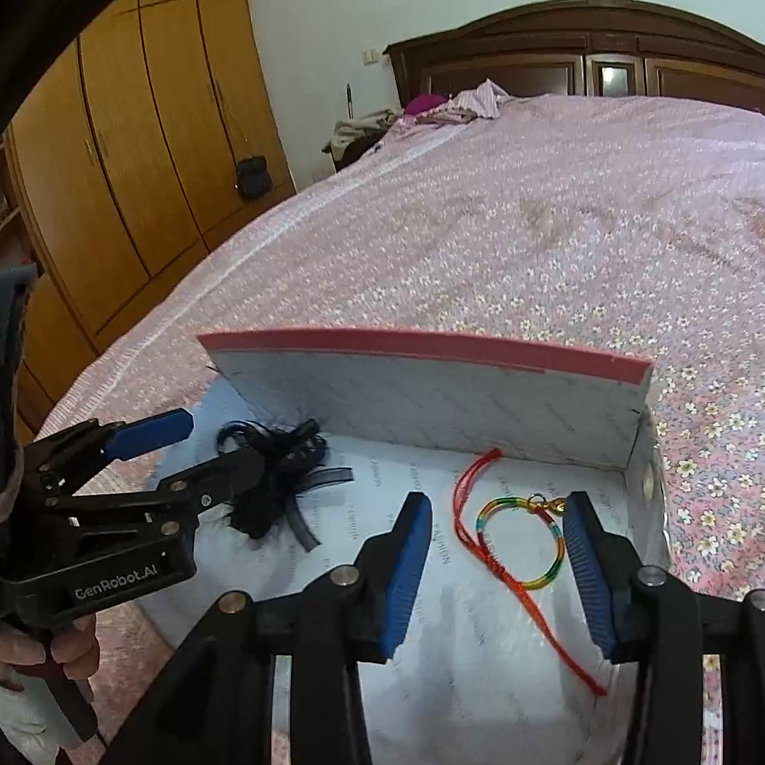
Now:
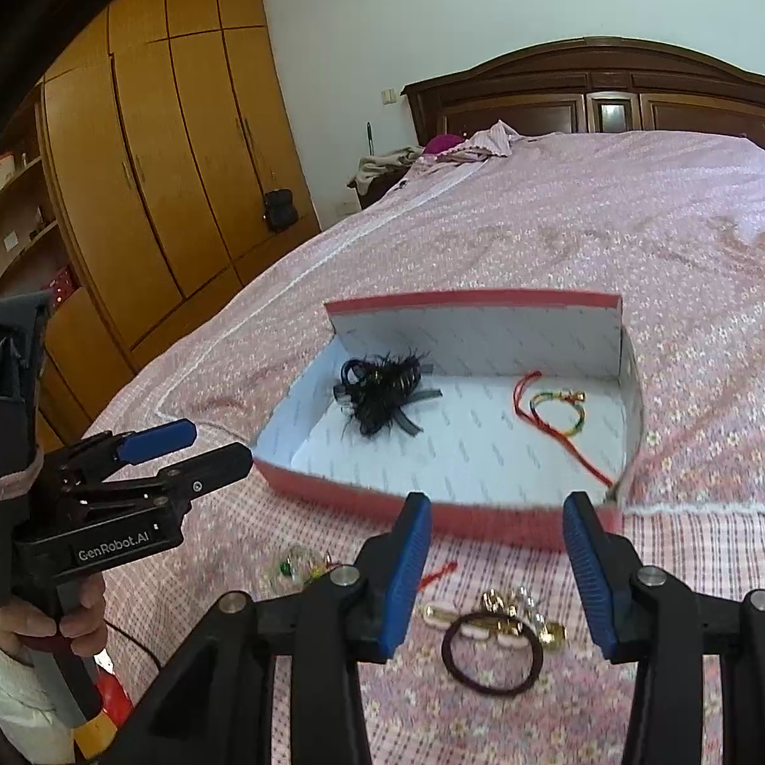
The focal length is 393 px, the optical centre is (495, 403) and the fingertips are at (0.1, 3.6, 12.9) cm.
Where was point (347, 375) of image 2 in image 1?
[224, 445]
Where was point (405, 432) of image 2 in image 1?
[298, 543]
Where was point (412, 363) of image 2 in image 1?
[308, 432]
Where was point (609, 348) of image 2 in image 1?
[614, 432]
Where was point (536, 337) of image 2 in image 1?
[495, 405]
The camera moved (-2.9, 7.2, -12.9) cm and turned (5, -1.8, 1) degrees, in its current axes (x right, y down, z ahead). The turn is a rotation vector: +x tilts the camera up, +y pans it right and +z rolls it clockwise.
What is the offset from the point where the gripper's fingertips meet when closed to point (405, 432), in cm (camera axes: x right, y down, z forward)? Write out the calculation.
Match in image 1: (298, 543)
Lens distortion: too large to triangulate
Estimated depth ≈ 31.5 cm
Right of the camera = (x - centre x) · depth / focal length = (405 - 495) · 31.5 / 393 = -7.2 cm
Down from the camera = (y - centre y) · depth / focal length = (432 - 403) · 31.5 / 393 = 2.3 cm
Offset = (right, down, depth) - fingertips = (-7.2, 2.3, 31.5) - (0.1, 3.6, 12.9) = (-7.3, -1.3, 18.6) cm
Would closing now pinch that exact spot? no
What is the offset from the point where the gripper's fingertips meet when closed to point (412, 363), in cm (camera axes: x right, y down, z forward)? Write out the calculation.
Match in image 1: (308, 432)
Lens distortion: significant, but it mostly cancels in the depth
Without the rotation = (308, 432) rotated by (-5, 1.8, -1) degrees = (322, 469)
Shift in y = 469 - 363 = 106 px
Pixels from centre = 469 - 403 = 66 px
Depth = (focal length · move down - pixels from centre · move ahead) / shift = (393 · 7.2 - 66 · (-12.9)) / 106 = (2829.6 - (-851.4)) / 106 = 3681 / 106 = 34.7 cm
Right of the camera = (x - centre x) · depth / focal length = (412 - 495) · 34.7 / 393 = -7.3 cm
Down from the camera = (y - centre y) · depth / focal length = (363 - 403) · 34.7 / 393 = -3.5 cm
Offset = (right, down, depth) - fingertips = (-7.3, -3.5, 34.7) - (0.1, 3.6, 12.9) = (-7.4, -7.1, 21.8) cm
Would closing now pinch that exact spot? no
